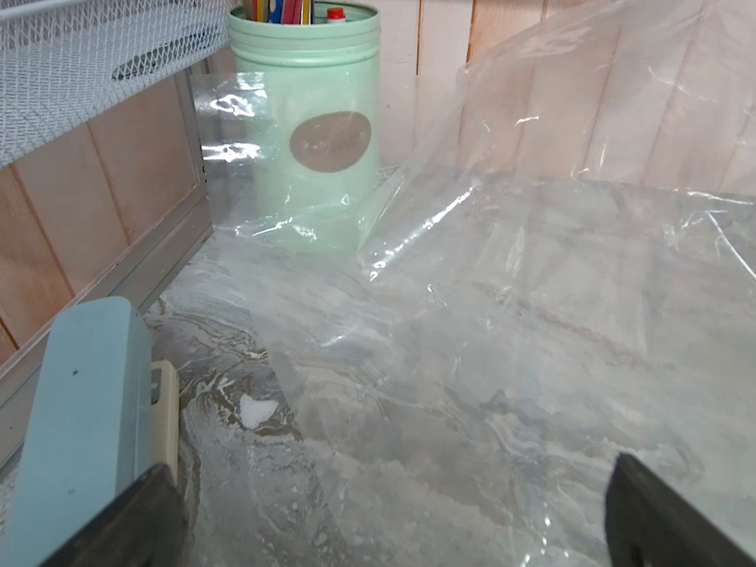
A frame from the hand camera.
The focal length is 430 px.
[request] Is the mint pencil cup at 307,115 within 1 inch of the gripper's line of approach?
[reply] No
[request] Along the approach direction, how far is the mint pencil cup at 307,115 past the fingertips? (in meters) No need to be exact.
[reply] 0.23 meters
